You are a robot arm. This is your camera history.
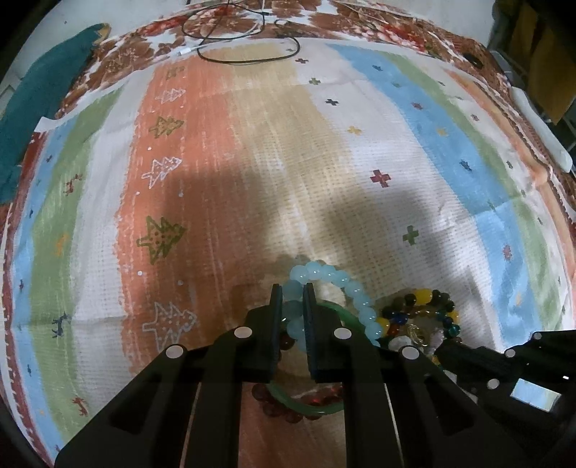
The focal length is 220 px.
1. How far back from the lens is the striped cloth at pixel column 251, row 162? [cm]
Roughly 17.7 cm from the viewpoint.
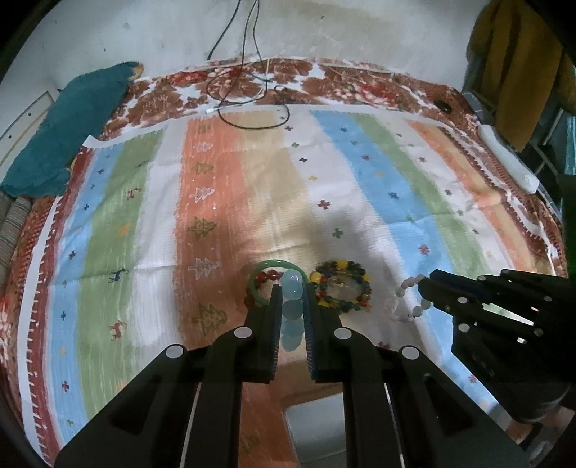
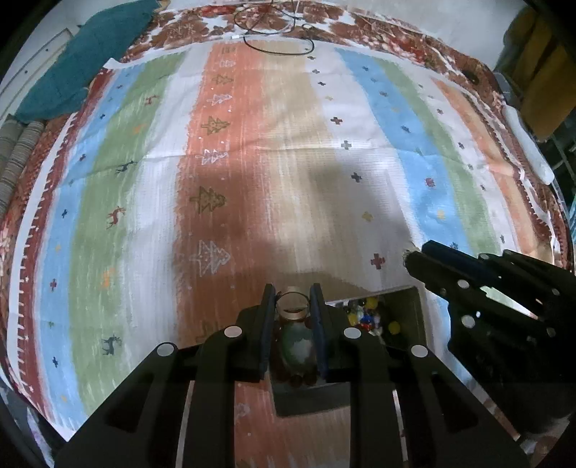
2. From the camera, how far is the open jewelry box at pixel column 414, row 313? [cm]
17.6 cm.
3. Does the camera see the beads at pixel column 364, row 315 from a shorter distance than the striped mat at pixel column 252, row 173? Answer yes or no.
yes
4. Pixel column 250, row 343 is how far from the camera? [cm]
7.6 cm, roughly.
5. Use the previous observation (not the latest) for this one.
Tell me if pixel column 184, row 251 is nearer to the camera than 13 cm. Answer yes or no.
no
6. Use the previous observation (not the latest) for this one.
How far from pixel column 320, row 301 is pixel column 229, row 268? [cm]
My estimate is 12.0 cm.
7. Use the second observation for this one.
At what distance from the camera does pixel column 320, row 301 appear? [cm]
It's roughly 26.0 cm from the lens.
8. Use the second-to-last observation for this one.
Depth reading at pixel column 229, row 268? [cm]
Roughly 27.0 cm from the viewpoint.
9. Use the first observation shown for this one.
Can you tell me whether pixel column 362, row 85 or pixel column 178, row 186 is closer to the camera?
Pretty sure it's pixel column 178, row 186.
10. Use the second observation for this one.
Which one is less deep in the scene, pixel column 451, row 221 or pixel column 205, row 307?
The nearer one is pixel column 205, row 307.
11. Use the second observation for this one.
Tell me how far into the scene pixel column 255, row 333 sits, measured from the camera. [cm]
Around 7.8 cm.
